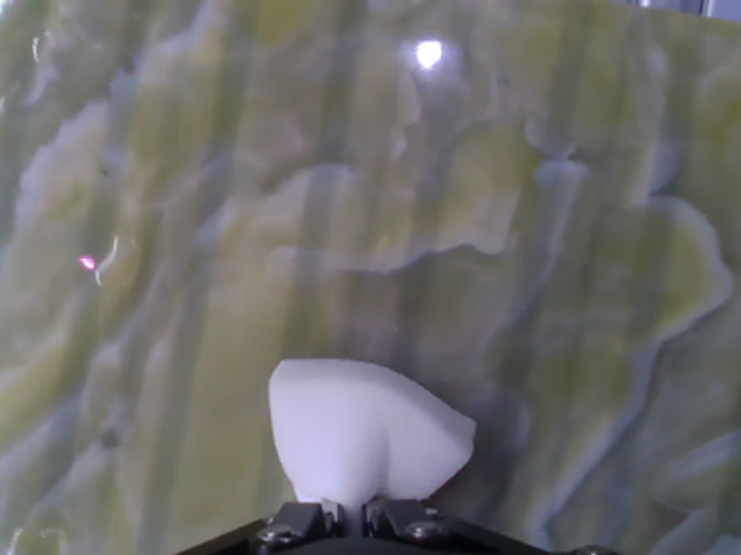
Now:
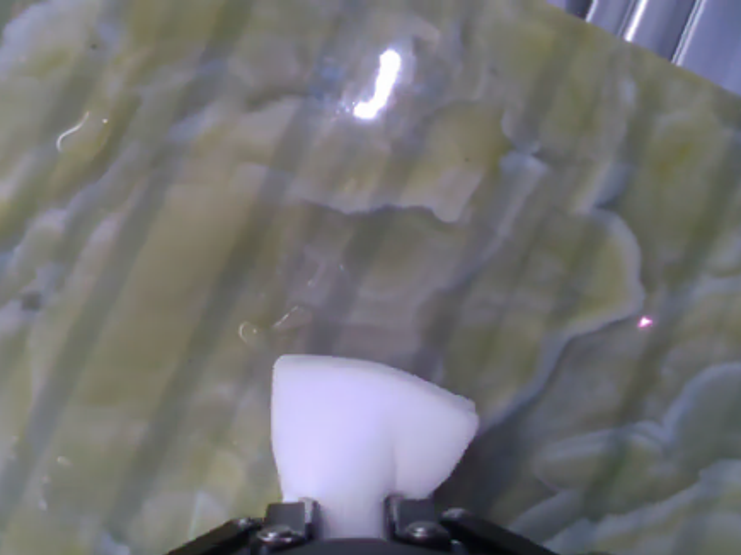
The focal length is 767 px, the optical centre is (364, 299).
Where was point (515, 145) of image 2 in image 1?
[546, 153]
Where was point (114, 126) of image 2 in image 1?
[143, 248]
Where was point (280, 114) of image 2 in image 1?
[296, 191]
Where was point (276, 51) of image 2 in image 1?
[277, 129]
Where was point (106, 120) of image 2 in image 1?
[134, 242]
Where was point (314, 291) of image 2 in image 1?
[374, 361]
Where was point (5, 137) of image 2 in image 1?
[47, 285]
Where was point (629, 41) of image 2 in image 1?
[646, 6]
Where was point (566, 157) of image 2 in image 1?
[606, 151]
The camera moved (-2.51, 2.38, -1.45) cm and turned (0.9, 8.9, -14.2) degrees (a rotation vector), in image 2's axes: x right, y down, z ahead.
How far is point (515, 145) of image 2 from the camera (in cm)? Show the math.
In image 1: (546, 153)
Lens distortion: small
Without the rotation = (546, 153) rotated by (-0.9, -8.9, 14.2) degrees = (452, 202)
Parallax in x = 452 − 515 = -63 px
Pixels from centre = 452 − 364 = 88 px
Depth = (focal length × move right − pixels from centre × move ahead) ÷ parallax = (767 × (-2.51) − 88 × (-1.45)) ÷ (-63) = (-1925.17 − (-127.6)) ÷ (-63) = -1797.57 ÷ (-63) = 28.5 cm
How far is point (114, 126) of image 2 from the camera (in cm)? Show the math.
In image 1: (143, 248)
Lens distortion: small
Without the rotation = (143, 248) rotated by (-0.9, -8.9, 14.2) degrees = (28, 187)
Parallax in x = 28 − 114 = -86 px
Pixels from centre = 28 − 364 = -336 px
Depth = (focal length × move right − pixels from centre × move ahead) ÷ parallax = (767 × (-2.51) − (-336) × (-1.45)) ÷ (-86) = (-1925.17 − 487.2) ÷ (-86) = -2412.37 ÷ (-86) = 28.1 cm
